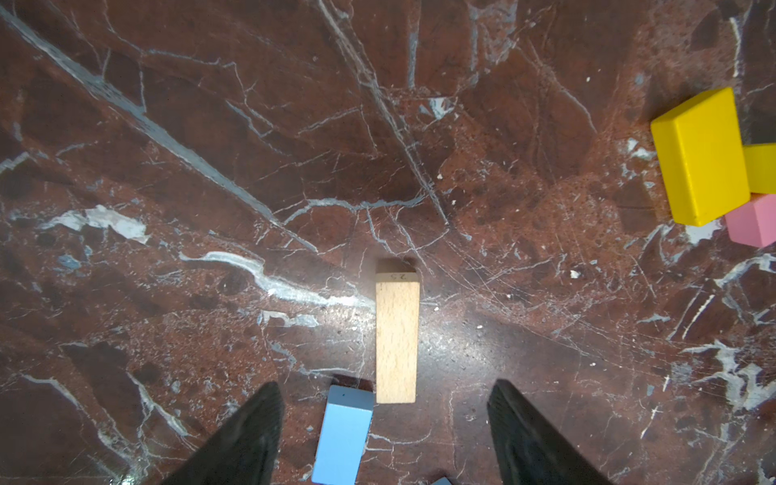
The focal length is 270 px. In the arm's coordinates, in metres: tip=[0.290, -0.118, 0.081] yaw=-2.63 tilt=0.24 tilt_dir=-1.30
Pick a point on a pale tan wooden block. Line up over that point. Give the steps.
Pale tan wooden block: pixel (397, 285)
Where the gripper would land: (380, 311)
Gap right in the picture ~ 0.009 m
Gap up in the picture ~ 0.014 m
Picture right, in the arm's axes = (cos(yaw), sin(yaw)) = (cos(-2.63), sin(-2.63)) = (-0.872, -0.490)
Picture up, in the arm's axes = (-sin(yaw), cos(yaw)) = (0.490, -0.872)
Move = gap right * picture right + gap up * picture up = 0.009 * (-0.872, -0.490) + 0.014 * (0.490, -0.872) = (-0.001, -0.017) m
Target = tip + move = (0.290, -0.118) + (-0.001, -0.017) = (0.289, -0.135) m
Length of the move = sqrt((-0.001)**2 + (-0.017)**2) = 0.017 m
Lined up before moving (within 0.02 m)? 0.017 < 0.02, so yes
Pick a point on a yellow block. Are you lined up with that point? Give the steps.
Yellow block: pixel (696, 133)
Where the gripper would land: (380, 311)
Gap right in the picture ~ 0.160 m
Gap up in the picture ~ 0.088 m
Picture right, in the arm's axes = (cos(yaw), sin(yaw)) = (cos(-2.63), sin(-2.63)) = (-0.872, -0.490)
Picture up, in the arm's axes = (-sin(yaw), cos(yaw)) = (0.490, -0.872)
Move = gap right * picture right + gap up * picture up = 0.160 * (-0.872, -0.490) + 0.088 * (0.490, -0.872) = (-0.096, -0.155) m
Target = tip + move = (0.290, -0.118) + (-0.096, -0.155) = (0.194, -0.273) m
Length of the move = sqrt((-0.096)**2 + (-0.155)**2) = 0.182 m
Lined up (within 0.02 m)? 0.182 >= 0.02, so no
